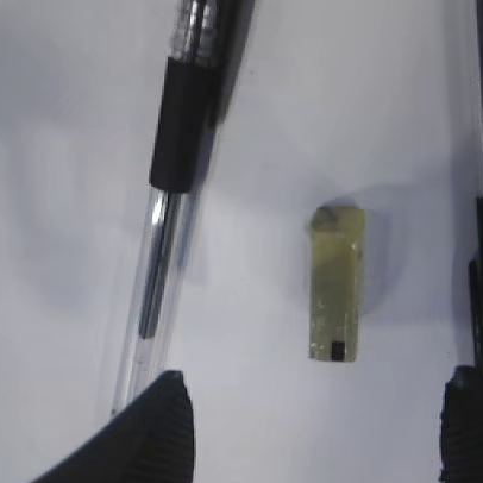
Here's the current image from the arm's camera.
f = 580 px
**Give me the fingertip distance to the small yellowish eraser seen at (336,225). In meters, please. Roughly is fine. Digits only.**
0.04

